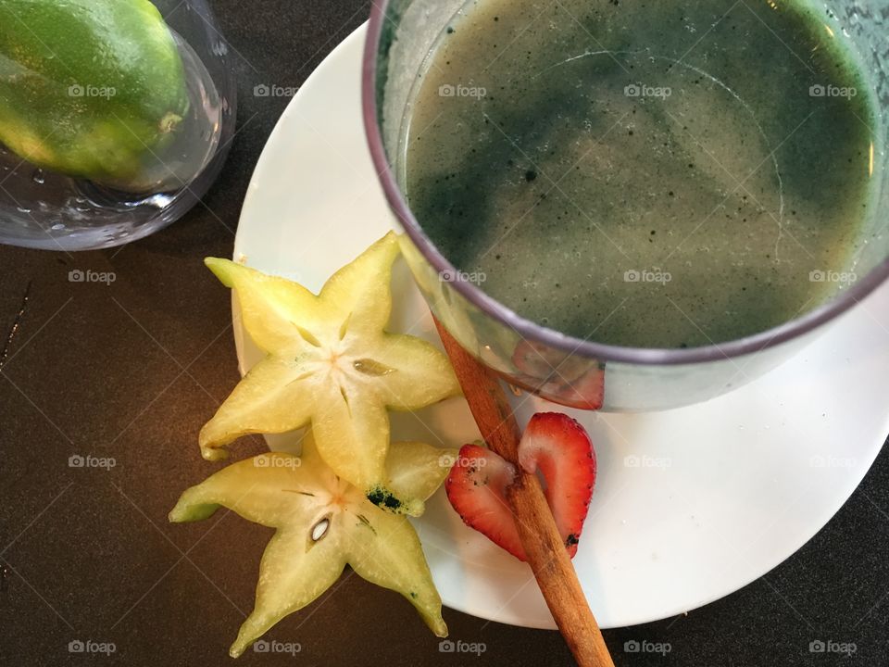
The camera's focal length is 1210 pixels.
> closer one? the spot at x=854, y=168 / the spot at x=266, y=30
The spot at x=854, y=168
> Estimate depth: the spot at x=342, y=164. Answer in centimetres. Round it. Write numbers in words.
Twenty-nine centimetres
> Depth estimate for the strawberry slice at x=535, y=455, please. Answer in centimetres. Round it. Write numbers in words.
Twenty-seven centimetres
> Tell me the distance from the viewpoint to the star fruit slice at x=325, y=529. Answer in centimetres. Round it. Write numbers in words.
Twenty-eight centimetres
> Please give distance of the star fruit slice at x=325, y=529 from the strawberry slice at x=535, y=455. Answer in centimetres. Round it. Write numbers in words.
Five centimetres
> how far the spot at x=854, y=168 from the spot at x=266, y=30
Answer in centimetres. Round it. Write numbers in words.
Sixteen centimetres
